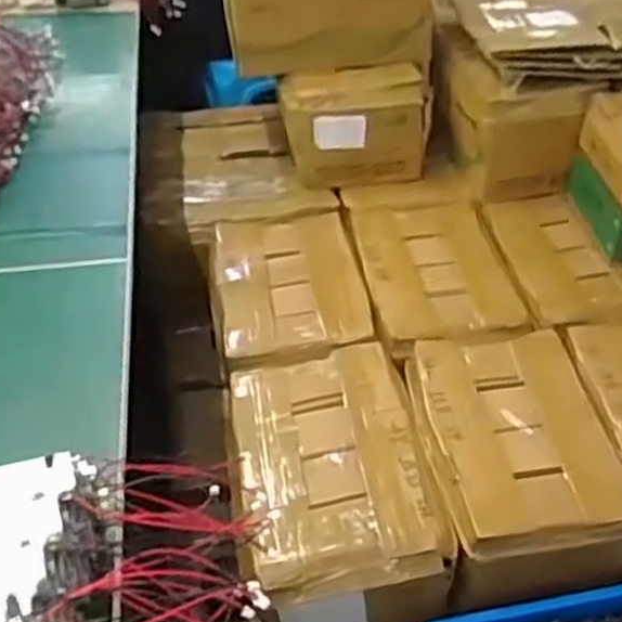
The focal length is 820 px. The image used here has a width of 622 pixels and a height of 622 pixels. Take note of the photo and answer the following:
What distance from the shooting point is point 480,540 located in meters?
0.937

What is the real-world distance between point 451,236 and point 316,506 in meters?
0.550

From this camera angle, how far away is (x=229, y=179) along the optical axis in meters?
1.576

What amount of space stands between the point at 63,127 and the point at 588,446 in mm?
830

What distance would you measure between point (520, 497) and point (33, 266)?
624 millimetres

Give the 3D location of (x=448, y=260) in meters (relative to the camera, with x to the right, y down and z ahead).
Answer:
(0.219, -0.079, 1.299)

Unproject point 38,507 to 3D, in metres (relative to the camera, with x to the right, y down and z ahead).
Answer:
(-0.173, 0.127, 0.538)

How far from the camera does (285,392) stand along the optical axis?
1.129m

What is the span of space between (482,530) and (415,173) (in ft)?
2.593

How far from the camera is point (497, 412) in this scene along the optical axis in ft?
3.529

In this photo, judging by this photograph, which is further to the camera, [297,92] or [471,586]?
[297,92]

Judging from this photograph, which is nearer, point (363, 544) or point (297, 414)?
point (363, 544)

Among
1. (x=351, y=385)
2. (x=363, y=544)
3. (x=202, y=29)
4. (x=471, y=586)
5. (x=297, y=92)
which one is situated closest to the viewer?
(x=363, y=544)

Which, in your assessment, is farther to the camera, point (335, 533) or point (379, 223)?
point (379, 223)

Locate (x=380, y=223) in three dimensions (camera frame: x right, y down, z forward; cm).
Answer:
(12.2, -14.8, 142.0)

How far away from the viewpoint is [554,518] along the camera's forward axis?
3.092 ft

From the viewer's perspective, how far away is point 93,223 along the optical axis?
3.343ft

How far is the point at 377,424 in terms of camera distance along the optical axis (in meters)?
1.073

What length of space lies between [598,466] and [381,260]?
505 millimetres

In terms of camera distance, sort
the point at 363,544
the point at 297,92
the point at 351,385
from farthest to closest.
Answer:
1. the point at 297,92
2. the point at 351,385
3. the point at 363,544

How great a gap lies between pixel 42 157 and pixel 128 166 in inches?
4.30

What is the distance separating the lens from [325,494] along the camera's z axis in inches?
39.62

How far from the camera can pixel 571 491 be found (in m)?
0.976
